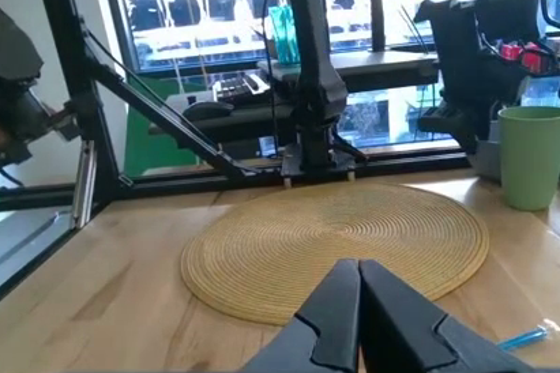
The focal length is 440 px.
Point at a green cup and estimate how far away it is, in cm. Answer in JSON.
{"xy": [534, 125], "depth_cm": 52.1}
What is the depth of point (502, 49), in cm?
55.2
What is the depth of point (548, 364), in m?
0.320
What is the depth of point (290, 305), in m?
0.412
